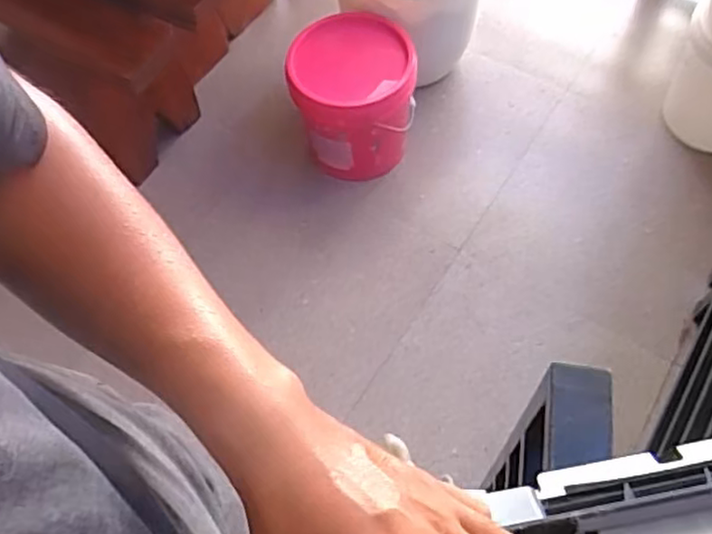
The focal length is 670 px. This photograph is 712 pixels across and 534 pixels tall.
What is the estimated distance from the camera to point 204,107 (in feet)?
6.350

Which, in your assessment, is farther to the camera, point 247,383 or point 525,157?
point 525,157

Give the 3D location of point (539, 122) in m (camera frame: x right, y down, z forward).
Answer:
(0.514, -0.404, 1.864)

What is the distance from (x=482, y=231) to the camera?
1.669 m

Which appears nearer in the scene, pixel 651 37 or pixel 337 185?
pixel 337 185

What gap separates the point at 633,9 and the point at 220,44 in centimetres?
129.8

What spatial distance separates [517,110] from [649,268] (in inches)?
23.07

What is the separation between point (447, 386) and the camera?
4.798 feet

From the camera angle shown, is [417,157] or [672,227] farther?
[417,157]

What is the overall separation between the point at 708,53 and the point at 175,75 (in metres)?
1.251

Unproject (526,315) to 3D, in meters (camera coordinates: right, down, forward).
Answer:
(0.398, 0.113, 1.559)

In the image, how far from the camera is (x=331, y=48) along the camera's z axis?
5.305 ft

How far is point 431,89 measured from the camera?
1.927m

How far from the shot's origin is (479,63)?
6.345 feet

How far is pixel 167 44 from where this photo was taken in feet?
4.621

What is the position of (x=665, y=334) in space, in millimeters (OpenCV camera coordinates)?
(682, 149, 1466)

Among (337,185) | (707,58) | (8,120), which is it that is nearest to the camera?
(8,120)

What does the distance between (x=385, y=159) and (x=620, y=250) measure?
24.68 inches

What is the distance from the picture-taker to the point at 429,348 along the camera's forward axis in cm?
153.0

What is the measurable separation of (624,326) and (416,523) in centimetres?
134.8

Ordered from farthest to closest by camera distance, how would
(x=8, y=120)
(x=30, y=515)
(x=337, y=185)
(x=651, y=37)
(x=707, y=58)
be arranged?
(x=651, y=37), (x=337, y=185), (x=707, y=58), (x=8, y=120), (x=30, y=515)

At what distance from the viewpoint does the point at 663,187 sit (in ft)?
5.617

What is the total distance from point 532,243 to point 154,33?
100.5 centimetres
